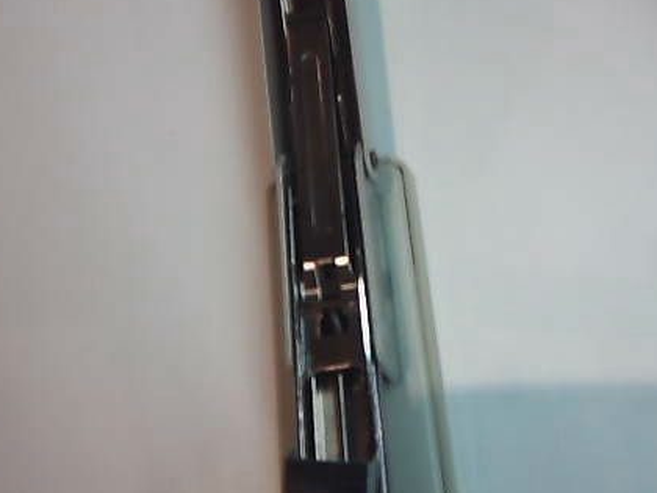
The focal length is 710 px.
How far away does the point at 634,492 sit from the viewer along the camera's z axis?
0.147 m

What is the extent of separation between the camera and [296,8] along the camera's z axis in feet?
0.577

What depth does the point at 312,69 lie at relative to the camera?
0.555 ft

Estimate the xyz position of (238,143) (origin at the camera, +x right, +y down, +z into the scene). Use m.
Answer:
(-0.025, -0.028, 0.200)

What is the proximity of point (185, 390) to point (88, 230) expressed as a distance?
5.4 cm

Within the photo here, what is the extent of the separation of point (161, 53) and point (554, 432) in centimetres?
15.3

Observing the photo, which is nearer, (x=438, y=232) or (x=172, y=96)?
(x=438, y=232)

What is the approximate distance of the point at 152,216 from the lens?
197 mm

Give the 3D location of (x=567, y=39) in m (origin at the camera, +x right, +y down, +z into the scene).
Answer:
(0.065, -0.056, 0.192)

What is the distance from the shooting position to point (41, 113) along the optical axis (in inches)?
8.56

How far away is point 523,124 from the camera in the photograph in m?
0.185

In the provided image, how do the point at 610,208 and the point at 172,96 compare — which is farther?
the point at 172,96

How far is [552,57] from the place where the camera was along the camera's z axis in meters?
0.190

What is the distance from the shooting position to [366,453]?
13.4 cm

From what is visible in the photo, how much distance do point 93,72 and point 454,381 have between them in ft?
0.459

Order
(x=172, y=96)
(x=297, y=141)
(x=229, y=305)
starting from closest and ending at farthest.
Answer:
(x=297, y=141) → (x=229, y=305) → (x=172, y=96)

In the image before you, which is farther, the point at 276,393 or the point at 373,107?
the point at 373,107

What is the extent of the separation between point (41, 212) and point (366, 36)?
4.05 inches

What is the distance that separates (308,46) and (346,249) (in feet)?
0.174

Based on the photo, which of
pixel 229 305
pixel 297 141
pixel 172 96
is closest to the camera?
pixel 297 141

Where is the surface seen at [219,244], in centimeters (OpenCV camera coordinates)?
(-2.8, 0.0, 19.0)

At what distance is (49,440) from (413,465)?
0.090 metres

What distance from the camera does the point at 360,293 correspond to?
0.480ft
